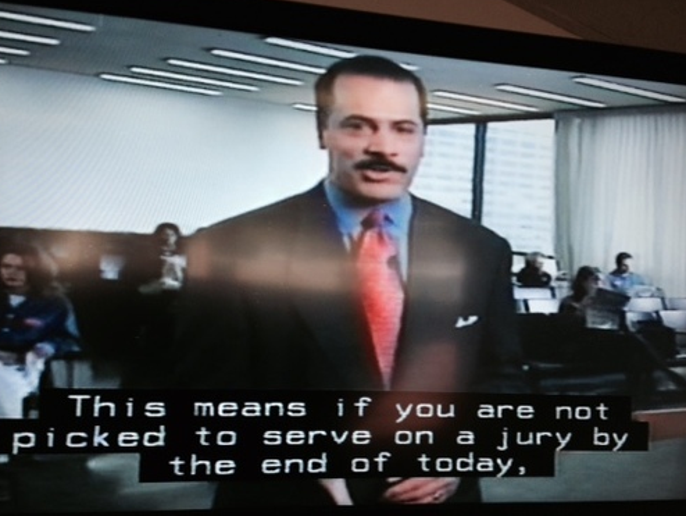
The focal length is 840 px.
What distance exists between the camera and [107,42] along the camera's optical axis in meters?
1.38

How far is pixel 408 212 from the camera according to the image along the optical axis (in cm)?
147

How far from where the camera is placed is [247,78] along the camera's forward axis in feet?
4.70

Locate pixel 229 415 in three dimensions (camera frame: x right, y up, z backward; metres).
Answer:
(-0.18, -0.25, -1.35)

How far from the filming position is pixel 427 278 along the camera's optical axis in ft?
4.80

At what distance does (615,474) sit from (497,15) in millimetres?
1203

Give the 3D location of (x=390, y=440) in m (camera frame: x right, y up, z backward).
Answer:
(0.08, -0.31, -1.41)

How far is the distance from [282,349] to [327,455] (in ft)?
0.62

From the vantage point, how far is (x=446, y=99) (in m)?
1.52

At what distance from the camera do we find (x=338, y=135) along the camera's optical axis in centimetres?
145

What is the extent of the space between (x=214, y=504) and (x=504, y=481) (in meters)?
0.51

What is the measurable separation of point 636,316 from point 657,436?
23cm

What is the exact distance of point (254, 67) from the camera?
4.72 feet

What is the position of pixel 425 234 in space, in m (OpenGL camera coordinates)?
(0.14, 0.04, -1.47)

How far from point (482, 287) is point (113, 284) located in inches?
24.7

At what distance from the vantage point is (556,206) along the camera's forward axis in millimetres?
1543

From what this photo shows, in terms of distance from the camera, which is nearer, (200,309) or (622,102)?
(200,309)

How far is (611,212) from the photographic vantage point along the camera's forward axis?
157 centimetres

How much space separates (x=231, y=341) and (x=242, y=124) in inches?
14.1

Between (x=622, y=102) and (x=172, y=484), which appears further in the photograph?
(x=622, y=102)
